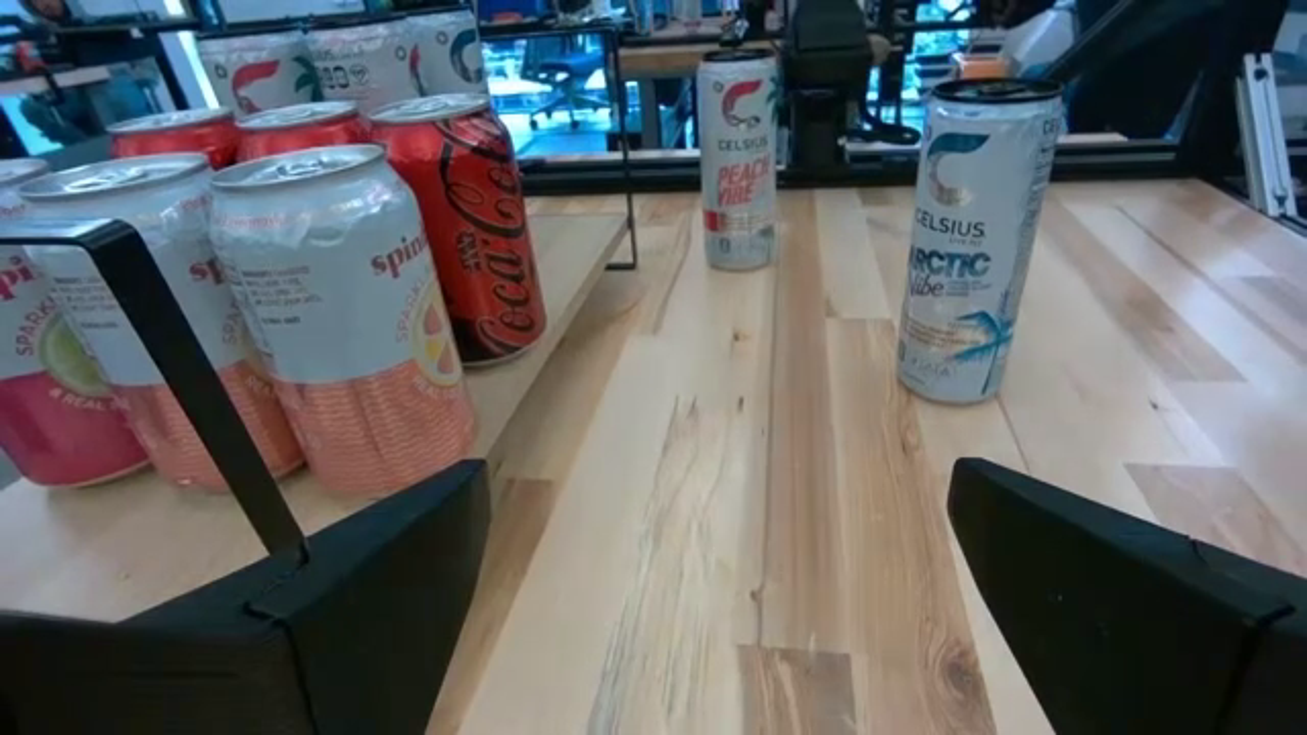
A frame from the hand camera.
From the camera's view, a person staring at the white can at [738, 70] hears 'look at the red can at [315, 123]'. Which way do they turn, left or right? left
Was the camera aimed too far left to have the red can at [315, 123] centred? no
